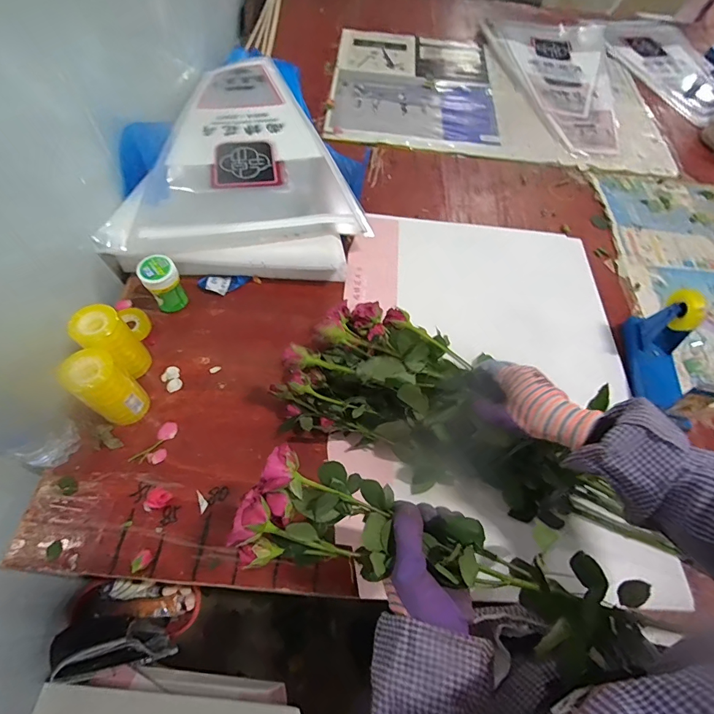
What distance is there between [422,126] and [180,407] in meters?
0.89

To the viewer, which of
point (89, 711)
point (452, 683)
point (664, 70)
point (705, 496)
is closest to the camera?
point (452, 683)

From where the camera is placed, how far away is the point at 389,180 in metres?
0.91

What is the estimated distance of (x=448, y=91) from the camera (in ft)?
3.69

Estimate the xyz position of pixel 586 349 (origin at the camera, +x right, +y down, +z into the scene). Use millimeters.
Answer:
(419, -14, 741)

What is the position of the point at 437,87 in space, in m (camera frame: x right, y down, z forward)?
(0.223, -0.753, 1.134)

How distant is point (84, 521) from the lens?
1.699 feet

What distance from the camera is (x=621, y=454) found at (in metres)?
0.38

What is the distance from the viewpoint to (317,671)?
1.09 m

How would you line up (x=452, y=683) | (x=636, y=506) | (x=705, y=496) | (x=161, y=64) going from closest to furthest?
(x=452, y=683), (x=705, y=496), (x=636, y=506), (x=161, y=64)

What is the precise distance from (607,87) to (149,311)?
1.36 meters

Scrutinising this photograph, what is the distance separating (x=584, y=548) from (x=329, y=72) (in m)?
1.25

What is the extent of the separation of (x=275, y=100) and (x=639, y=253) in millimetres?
836

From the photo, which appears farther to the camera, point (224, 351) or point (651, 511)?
point (224, 351)

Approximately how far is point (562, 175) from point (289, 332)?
0.77 meters

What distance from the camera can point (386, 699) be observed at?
0.31 meters

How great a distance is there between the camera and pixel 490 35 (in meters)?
1.26

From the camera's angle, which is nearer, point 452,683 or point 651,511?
point 452,683

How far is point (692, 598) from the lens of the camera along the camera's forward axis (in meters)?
0.52

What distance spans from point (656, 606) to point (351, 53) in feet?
4.68

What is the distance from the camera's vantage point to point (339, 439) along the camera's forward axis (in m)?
0.60

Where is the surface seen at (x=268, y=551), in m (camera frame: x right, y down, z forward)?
(-0.076, 0.166, 0.348)

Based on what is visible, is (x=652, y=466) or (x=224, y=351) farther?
(x=224, y=351)
